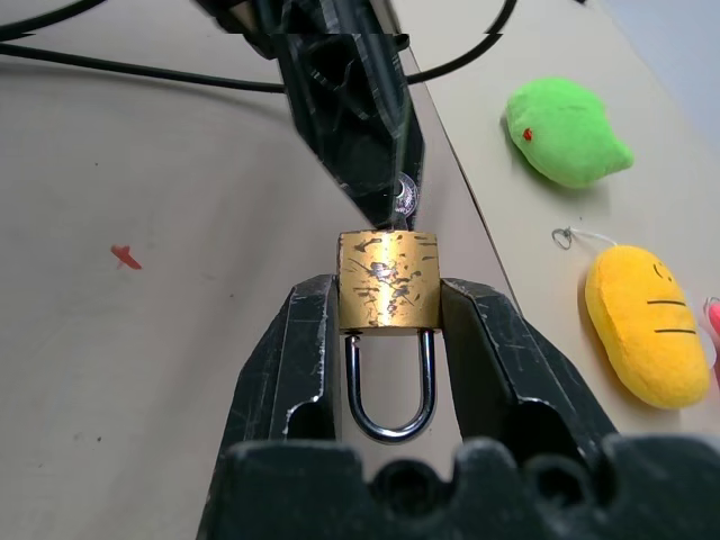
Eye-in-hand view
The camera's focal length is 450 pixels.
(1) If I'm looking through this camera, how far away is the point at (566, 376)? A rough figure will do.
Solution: 3 inches.
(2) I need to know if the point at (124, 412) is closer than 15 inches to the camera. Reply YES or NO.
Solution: YES.
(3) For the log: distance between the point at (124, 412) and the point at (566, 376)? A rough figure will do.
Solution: 6 inches.
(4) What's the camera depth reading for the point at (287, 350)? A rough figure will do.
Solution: 3 inches.
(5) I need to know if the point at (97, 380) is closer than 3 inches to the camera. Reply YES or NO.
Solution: NO.
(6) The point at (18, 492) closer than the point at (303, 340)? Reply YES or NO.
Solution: NO.
